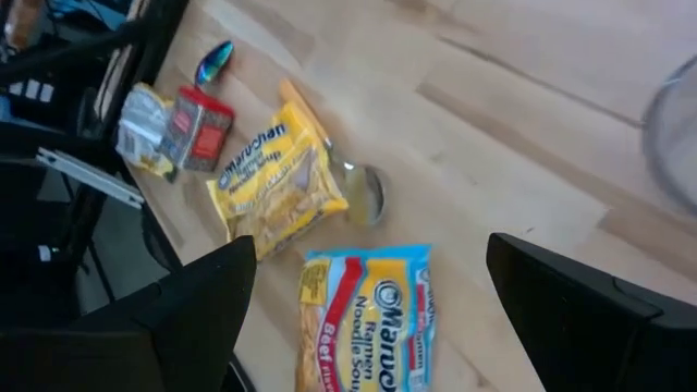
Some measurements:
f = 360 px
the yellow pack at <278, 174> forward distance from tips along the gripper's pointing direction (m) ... 0.20
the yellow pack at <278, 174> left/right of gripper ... left
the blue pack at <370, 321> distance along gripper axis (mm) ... 99
